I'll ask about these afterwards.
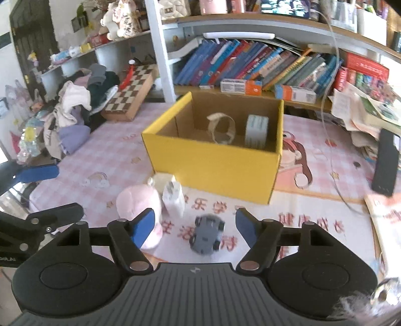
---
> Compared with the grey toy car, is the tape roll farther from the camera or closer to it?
farther
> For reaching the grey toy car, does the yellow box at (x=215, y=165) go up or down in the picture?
down
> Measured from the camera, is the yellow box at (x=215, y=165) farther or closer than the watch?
closer
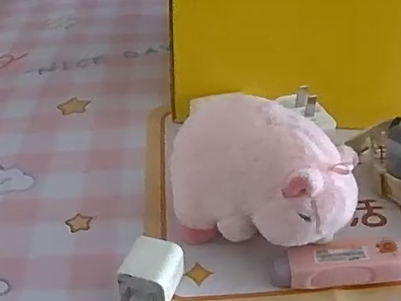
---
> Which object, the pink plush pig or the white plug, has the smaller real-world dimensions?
the white plug
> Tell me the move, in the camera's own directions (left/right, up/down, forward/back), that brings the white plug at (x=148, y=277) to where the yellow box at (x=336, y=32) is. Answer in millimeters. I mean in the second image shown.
right 109 millimeters, up 154 millimeters, forward 95 millimeters
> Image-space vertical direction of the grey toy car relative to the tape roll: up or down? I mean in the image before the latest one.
down
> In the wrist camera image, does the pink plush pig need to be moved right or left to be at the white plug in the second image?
left
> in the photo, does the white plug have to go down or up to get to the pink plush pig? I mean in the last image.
up
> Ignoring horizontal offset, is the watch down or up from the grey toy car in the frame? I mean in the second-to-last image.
up
